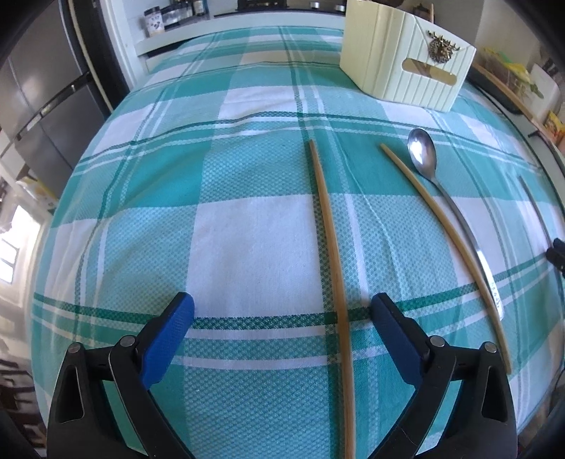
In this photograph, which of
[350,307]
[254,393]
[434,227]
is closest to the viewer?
[254,393]

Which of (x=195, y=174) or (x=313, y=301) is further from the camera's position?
(x=195, y=174)

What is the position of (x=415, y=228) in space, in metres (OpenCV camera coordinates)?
(0.093, -0.003, 0.130)

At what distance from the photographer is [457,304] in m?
0.105

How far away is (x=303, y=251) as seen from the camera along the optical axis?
4.91 inches

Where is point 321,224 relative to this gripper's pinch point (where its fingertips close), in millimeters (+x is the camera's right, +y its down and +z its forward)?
(25, -41, 2)

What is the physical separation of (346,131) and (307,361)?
0.181 meters

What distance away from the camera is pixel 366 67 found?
0.187 m

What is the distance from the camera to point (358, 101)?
20.2 centimetres

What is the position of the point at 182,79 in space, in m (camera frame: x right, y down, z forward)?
(-0.149, -0.234, 0.246)

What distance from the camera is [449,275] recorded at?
0.374 feet

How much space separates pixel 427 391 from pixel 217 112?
25.1 cm

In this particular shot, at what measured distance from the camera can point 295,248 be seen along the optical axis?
12.5 centimetres

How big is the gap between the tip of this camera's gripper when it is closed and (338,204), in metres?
0.066

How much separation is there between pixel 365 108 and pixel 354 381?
24.3 centimetres

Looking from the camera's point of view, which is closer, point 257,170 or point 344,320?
point 344,320

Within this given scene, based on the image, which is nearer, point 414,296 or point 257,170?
point 414,296

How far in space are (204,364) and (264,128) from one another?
181 millimetres

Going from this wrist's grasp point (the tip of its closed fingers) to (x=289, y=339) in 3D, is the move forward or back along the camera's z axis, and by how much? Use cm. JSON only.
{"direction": "back", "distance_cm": 2.8}

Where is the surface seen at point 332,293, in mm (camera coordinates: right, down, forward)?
(28, 32, 113)

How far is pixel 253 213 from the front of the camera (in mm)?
136

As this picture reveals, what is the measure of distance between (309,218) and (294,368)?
0.087m

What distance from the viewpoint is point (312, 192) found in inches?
5.61

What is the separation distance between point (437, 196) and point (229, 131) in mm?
187

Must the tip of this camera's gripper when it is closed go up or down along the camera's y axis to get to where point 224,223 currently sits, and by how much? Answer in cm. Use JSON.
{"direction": "up", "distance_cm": 4.1}

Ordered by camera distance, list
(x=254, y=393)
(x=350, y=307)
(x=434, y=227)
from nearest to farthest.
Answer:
(x=254, y=393), (x=350, y=307), (x=434, y=227)

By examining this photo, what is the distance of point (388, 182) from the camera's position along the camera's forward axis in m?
0.148
